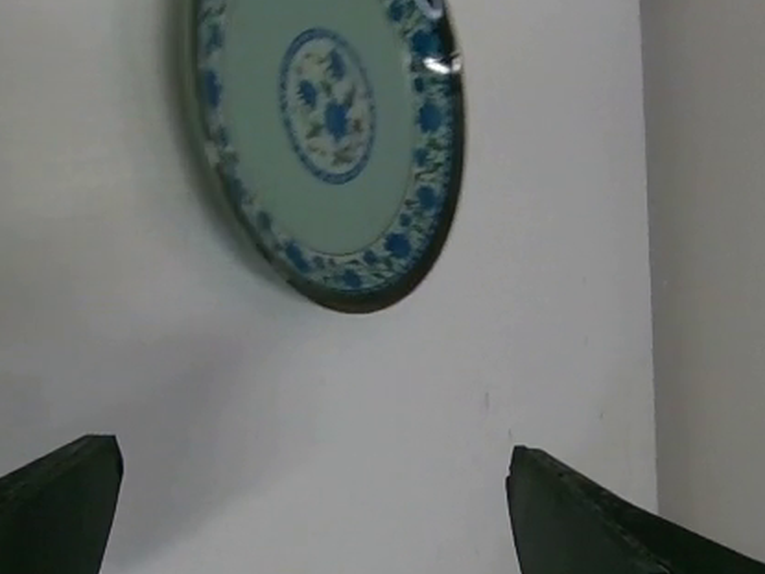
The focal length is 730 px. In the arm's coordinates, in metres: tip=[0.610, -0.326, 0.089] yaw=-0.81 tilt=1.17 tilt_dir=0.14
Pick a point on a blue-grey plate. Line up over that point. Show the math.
Blue-grey plate: pixel (323, 47)
Going straight down, the gripper lands at: (86, 431)
Gap right in the image ≈ 0.089 m
Gap up in the image ≈ 0.130 m
Image right, in the arm's axes = (cos(yaw), sin(yaw)) = (cos(-0.81), sin(-0.81)) = (0.689, -0.724)
Image up, in the arm's axes = (-sin(yaw), cos(yaw)) = (0.724, 0.689)
Move = gap right × image right + gap up × image up = 0.089 × (0.689, -0.724) + 0.130 × (0.724, 0.689) = (0.155, 0.025) m
New position = tip + move = (0.610, -0.326) + (0.155, 0.025) = (0.765, -0.301) m
Length of the move = √(0.155² + 0.025²) = 0.157 m
Lined up before moving (within 0.02 m)? 0.157 ≥ 0.02, so no
